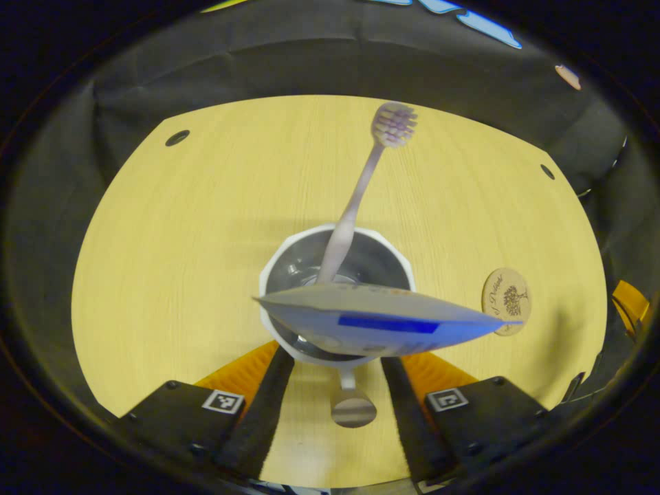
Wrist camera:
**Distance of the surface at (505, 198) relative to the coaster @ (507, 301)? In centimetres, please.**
About 20.2 centimetres

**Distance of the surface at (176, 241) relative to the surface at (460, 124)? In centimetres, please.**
About 60.9 centimetres

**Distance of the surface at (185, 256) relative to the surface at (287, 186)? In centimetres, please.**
About 15.6 centimetres

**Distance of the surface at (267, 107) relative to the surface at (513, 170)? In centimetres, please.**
About 53.8 centimetres

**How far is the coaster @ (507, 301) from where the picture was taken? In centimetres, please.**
About 19.9 centimetres

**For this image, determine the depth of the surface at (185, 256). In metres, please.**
About 0.215 metres

